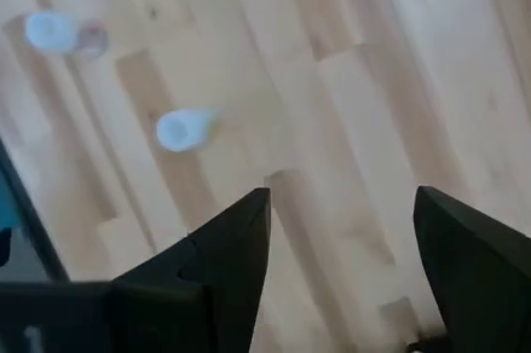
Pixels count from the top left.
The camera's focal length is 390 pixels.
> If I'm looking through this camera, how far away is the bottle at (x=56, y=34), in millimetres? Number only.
309
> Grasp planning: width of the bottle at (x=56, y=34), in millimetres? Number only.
32
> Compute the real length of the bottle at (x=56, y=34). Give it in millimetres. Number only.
67
